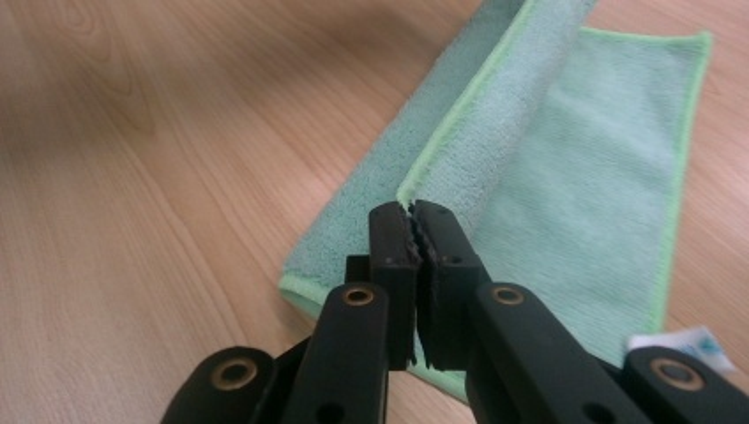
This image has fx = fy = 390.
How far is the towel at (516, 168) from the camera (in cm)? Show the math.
Actual size: about 15.9 cm
Edge pixels: (373, 144), (679, 196)
Apparent size = sqrt((679 - 373)^2 + (196 - 144)^2) = 310 px
Depth = focal length * actual size / apparent size = 390 * 15.9 / 310 = 20.0 cm
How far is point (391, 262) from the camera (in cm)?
7.8
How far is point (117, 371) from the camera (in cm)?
15.0
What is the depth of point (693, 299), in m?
0.166
